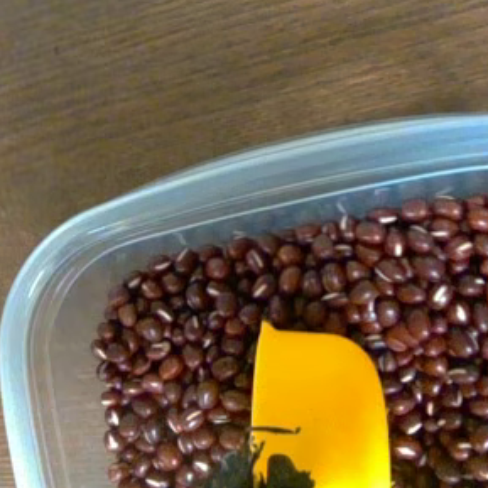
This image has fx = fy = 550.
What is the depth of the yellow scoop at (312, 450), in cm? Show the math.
Actual span ≈ 2.8 cm
Opposite edges: (264, 450), (389, 450)
Span in pixels = 389 − 264 = 125 px
Depth = focal length × actual span ÷ span in pixels = 550 × 2.8 ÷ 125 = 12.3 cm
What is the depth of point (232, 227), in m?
0.14
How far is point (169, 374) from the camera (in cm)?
15.1
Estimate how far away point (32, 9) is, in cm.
22.0
